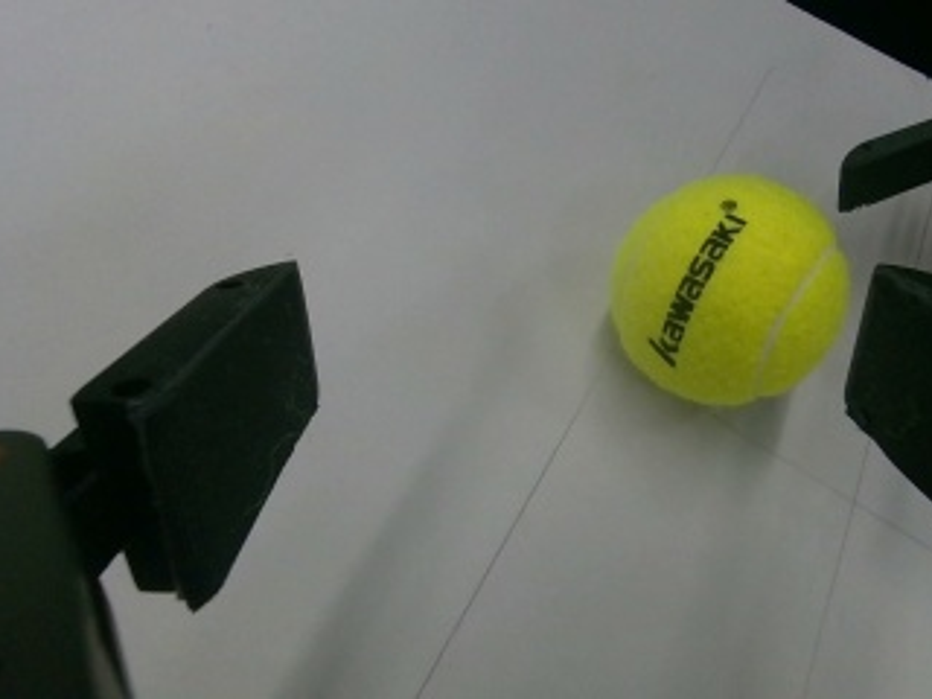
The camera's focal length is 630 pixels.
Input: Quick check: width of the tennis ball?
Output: Best guess: 2.4 in.
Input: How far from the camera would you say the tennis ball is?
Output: That's 6.2 in.
